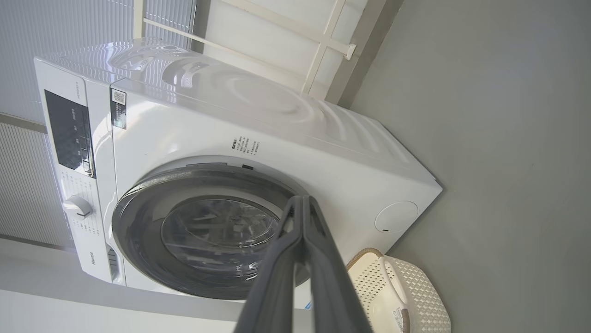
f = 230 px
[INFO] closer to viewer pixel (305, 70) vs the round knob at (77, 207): the round knob at (77, 207)
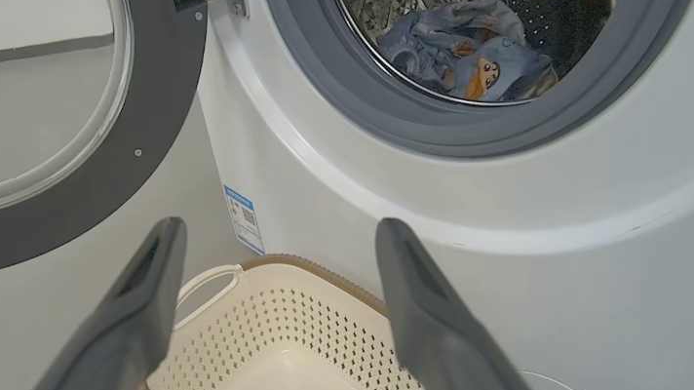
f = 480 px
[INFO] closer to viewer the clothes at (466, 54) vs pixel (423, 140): pixel (423, 140)
